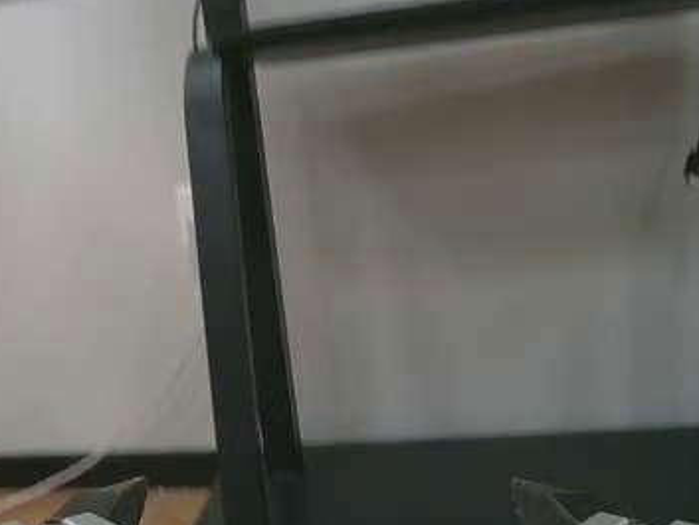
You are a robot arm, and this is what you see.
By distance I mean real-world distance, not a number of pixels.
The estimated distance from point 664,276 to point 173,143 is 63.5 cm.
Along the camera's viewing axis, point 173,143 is 100.1 cm out.
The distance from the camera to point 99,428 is 111.3 cm.
